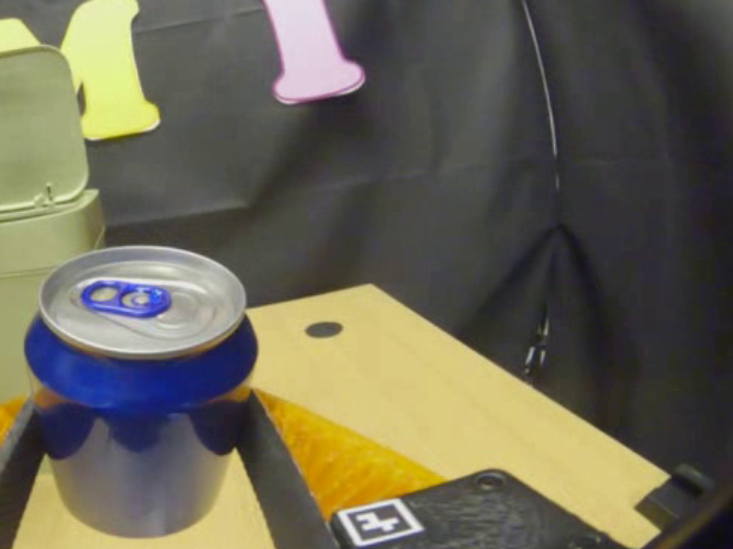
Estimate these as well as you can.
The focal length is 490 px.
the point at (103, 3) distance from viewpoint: 0.633 m
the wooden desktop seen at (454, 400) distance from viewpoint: 0.518 m
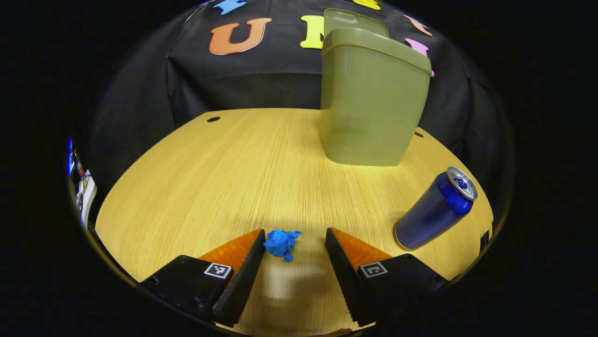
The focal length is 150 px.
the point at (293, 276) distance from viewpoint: 0.117 m
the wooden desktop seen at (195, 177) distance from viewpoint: 0.224 m
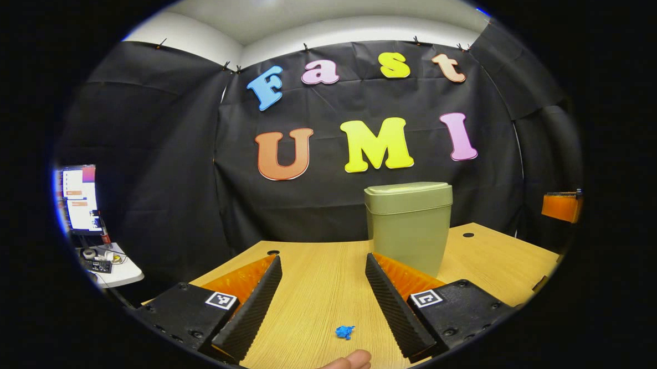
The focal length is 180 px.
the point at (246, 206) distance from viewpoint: 0.830 m
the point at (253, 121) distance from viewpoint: 0.840 m
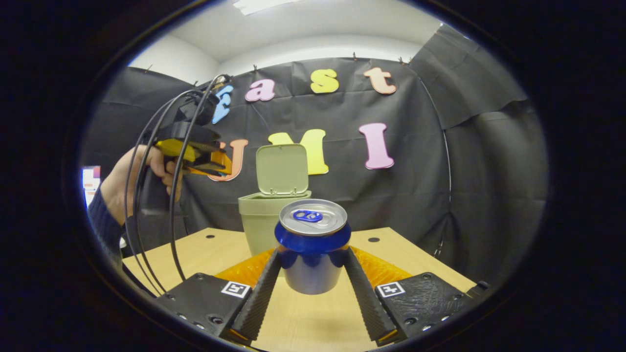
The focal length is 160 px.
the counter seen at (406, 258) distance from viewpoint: 0.424 m
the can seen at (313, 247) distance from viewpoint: 0.096 m
